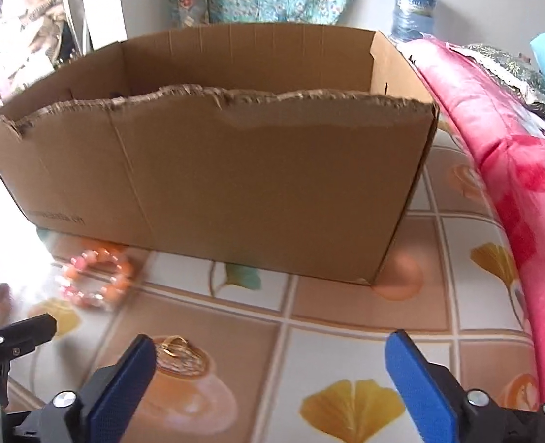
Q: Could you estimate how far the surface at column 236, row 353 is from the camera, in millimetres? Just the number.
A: 145
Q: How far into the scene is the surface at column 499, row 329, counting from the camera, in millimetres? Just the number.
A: 132
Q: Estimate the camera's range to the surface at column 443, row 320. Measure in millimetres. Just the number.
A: 146
